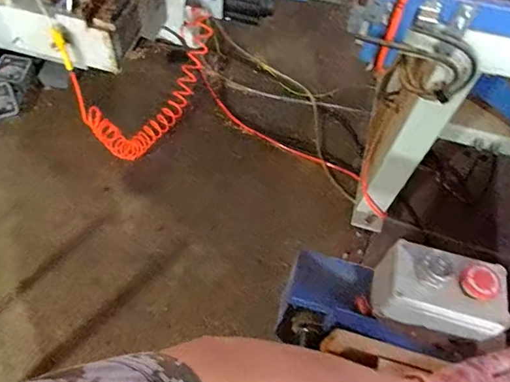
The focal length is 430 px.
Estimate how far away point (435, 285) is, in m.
0.467
